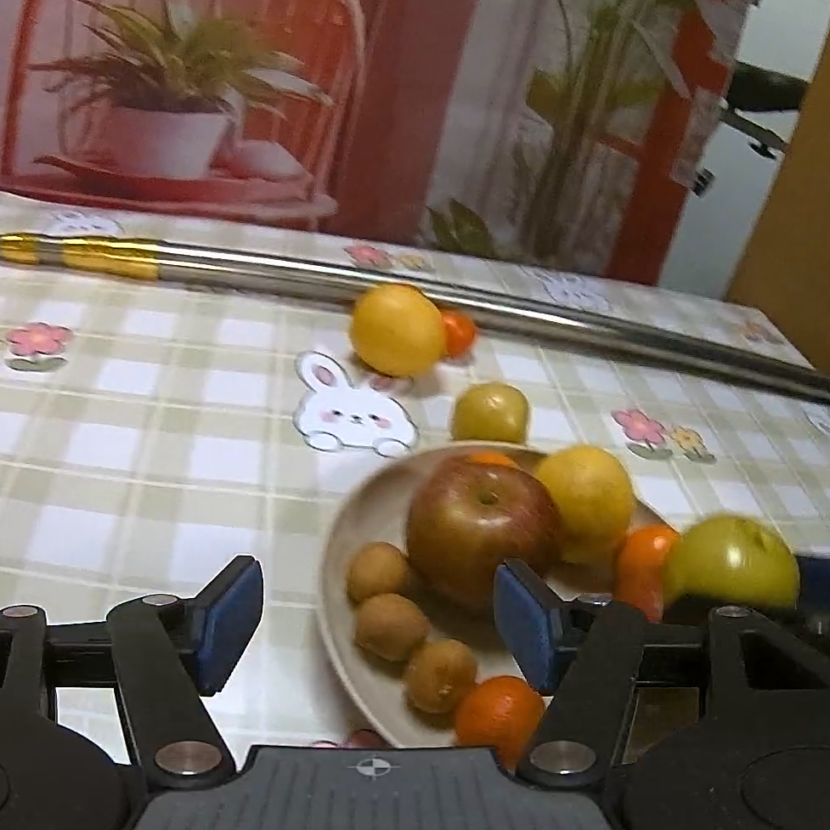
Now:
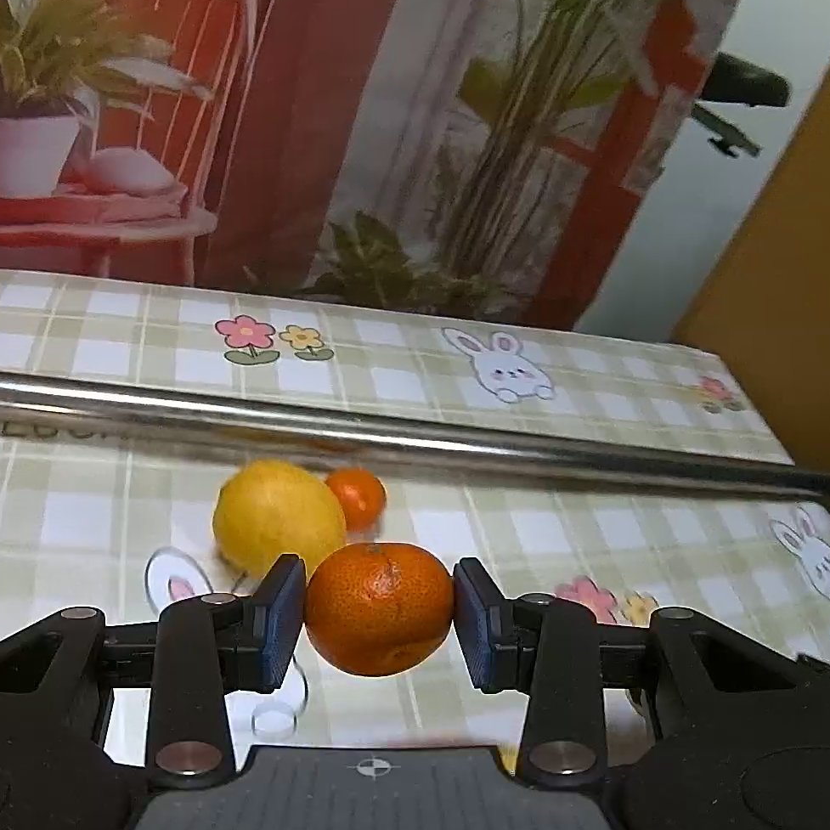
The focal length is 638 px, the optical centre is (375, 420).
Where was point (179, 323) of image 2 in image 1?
[316, 246]
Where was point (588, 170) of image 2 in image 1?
[638, 163]
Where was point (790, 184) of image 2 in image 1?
[803, 153]
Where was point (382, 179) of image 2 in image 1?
[469, 172]
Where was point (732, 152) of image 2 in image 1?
[771, 154]
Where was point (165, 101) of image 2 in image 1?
[295, 104]
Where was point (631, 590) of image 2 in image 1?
[677, 424]
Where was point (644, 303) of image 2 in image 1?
hidden
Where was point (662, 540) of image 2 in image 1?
[703, 402]
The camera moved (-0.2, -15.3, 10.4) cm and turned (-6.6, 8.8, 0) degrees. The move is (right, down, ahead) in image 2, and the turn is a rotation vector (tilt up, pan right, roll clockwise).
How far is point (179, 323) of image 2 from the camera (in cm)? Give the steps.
Same point in image 1: (316, 246)
Lens distortion: small
Without the rotation = (316, 246) rotated by (6.6, -8.8, 0) degrees = (210, 158)
Parallax in y = 158 - 323 = -165 px
Pixels from centre = 158 - 420 = -262 px
Depth = (focal length × move down - pixels from centre × move ahead) / parallax = (638 × (-15.3) - (-262) × 10.4) / (-165) = (-9761.4 - (-2724.8)) / (-165) = -7036.6 / (-165) = 42.6 cm
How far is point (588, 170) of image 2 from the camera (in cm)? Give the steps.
Same point in image 1: (638, 163)
Lens distortion: too large to triangulate
Estimated depth ≈ 66.7 cm
